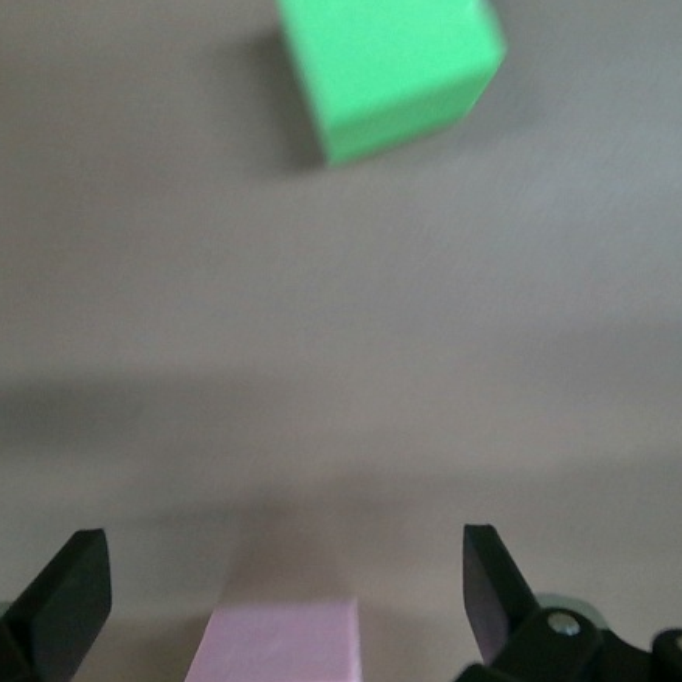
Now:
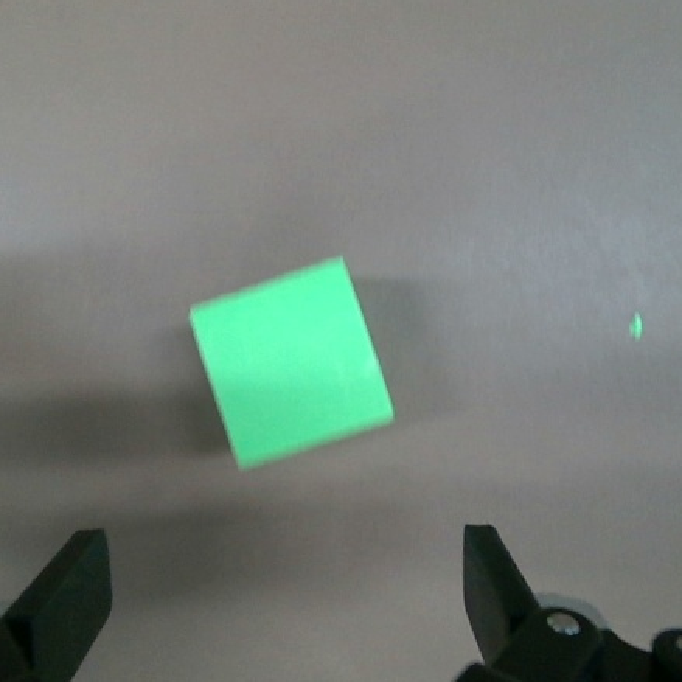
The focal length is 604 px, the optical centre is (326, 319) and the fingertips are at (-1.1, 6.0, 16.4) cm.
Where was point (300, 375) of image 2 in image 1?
[397, 16]
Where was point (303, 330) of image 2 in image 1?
out of view
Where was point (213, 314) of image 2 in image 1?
out of view
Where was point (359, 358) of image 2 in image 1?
out of view
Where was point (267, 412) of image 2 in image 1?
[361, 58]
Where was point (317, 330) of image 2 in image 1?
out of view
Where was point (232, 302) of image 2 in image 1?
out of view
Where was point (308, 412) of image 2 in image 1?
[406, 57]
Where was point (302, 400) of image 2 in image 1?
[399, 44]
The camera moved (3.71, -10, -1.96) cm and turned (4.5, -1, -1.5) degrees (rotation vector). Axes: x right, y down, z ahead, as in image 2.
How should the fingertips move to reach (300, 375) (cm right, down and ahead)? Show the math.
Match in image 1: (397, 16)
Lens distortion: small
With the camera's turn undone = (397, 16) rotated by (-4.5, 1, 1.5) degrees = (412, 75)
Disparity in y = 75 − 375 = -300 px
Pixels from centre = 75 − 319 = -244 px
Depth = (focal length × move down − pixels from centre × move ahead) / disparity = (604 × (-10) − (-244) × (-1.96)) / (-300) = (-6040 − 478.24) / (-300) = -6518.24 / (-300) = 21.7 cm
Right of the camera = (x − centre x) × depth / focal length = (300 − 326) × 21.7 / 604 = -0.9 cm
Down from the camera = (y − centre y) × depth / focal length = (375 − 319) × 21.7 / 604 = 2.0 cm
Offset = (right, down, depth) − fingertips = (-0.9, 2.0, 21.7) − (-1.1, 6.0, 16.4) = (0.2, -4.0, 5.3) cm
Between the fingers? no
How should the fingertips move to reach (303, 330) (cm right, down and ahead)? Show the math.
Match in image 1: out of view, so can't triangulate
Depth ≈ 21.4 cm
Right of the camera = (x − centre x) × depth / focal length = (303 − 326) × 21.4 / 604 = -0.8 cm
Down from the camera = (y − centre y) × depth / focal length = (330 − 319) × 21.4 / 604 = 0.4 cm
Offset = (right, down, depth) − fingertips = (-0.8, 0.4, 21.4) − (-1.1, 6.0, 16.4) = (0.3, -5.6, 5.0) cm
Between the fingers? no
